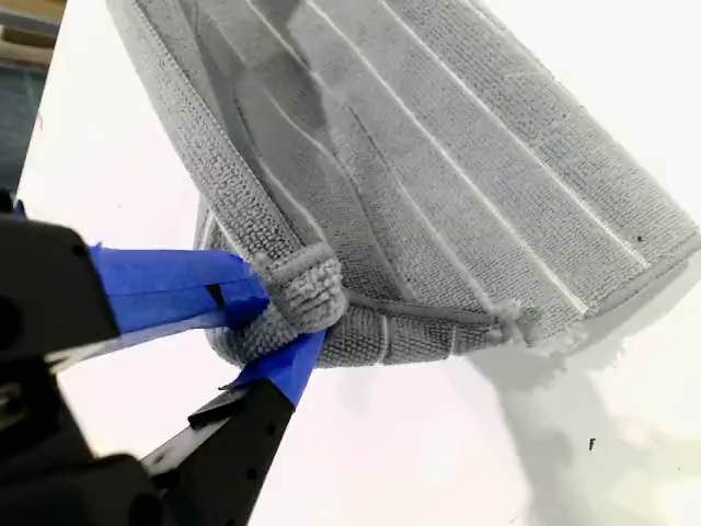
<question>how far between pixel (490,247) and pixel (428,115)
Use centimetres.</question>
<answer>~6.5 centimetres.</answer>
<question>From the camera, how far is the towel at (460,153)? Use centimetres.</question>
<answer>~20.5 centimetres.</answer>
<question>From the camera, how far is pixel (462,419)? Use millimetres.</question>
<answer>~231 millimetres.</answer>
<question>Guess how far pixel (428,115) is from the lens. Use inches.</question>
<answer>~8.4 inches.</answer>
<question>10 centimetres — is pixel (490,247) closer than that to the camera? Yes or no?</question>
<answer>No.</answer>
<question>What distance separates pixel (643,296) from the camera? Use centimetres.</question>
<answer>~18.7 centimetres.</answer>
